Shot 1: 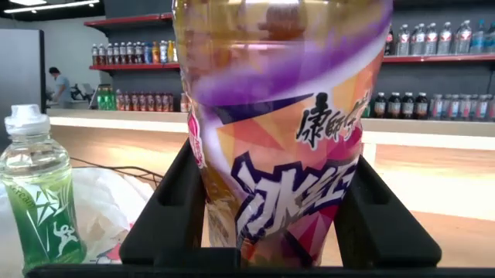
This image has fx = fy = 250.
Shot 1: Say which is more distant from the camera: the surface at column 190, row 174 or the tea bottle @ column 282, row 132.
The surface at column 190, row 174.
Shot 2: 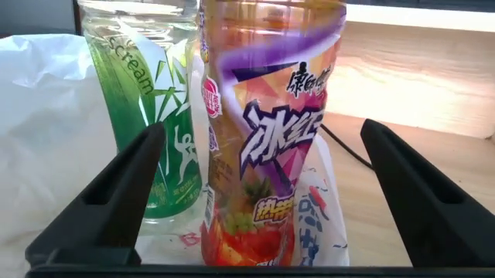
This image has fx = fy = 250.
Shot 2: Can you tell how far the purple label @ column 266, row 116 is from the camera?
About 0.107 meters.
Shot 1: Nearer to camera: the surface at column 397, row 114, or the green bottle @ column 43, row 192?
The green bottle @ column 43, row 192.
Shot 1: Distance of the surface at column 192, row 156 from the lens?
About 0.104 meters.
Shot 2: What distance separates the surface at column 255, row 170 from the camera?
About 0.122 meters.
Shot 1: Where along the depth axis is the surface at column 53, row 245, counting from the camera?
About 0.320 meters.
